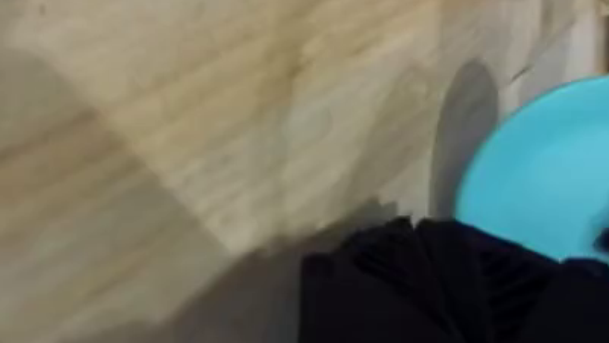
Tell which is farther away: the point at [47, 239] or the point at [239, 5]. The point at [239, 5].
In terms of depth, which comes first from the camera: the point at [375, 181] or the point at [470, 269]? The point at [470, 269].
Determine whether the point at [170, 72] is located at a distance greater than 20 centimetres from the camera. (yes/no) No.
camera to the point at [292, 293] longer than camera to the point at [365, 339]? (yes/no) Yes.
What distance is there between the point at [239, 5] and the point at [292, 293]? 8.8 centimetres.
